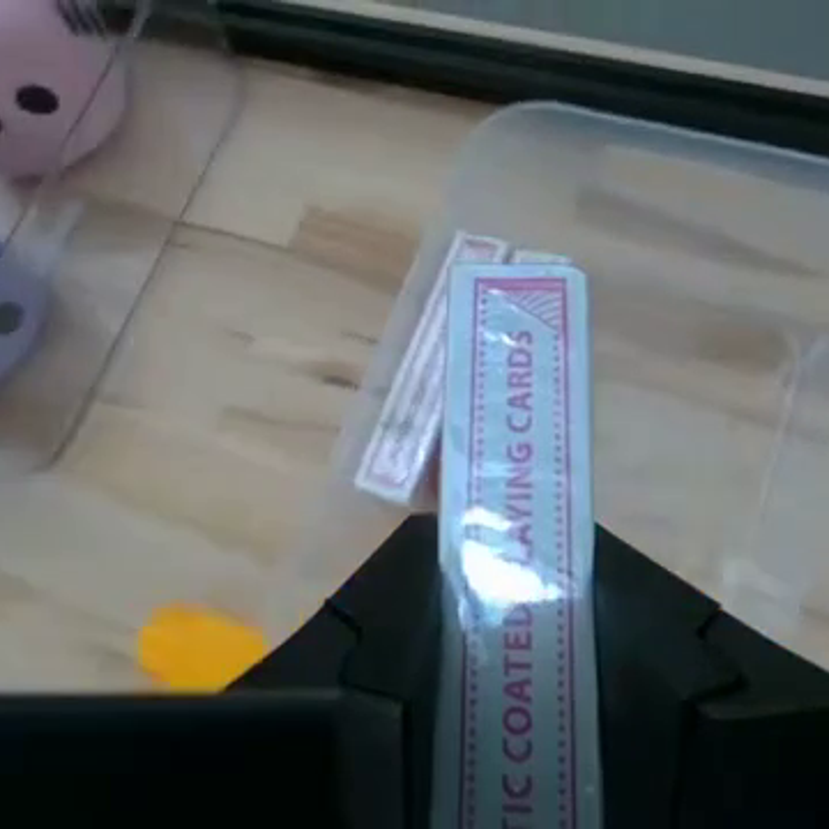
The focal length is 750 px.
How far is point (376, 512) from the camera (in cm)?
29.7
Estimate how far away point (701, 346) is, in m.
0.30
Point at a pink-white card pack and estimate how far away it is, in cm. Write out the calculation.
Pixel: (514, 438)
Endpoints: (438, 541), (592, 541)
Size in pixels = 592 - 438 = 154 px
Real size ≈ 1.8 cm
Depth = focal length · real size / size in pixels = 750 · 1.8 / 154 = 8.8 cm
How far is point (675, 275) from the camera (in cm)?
30.7
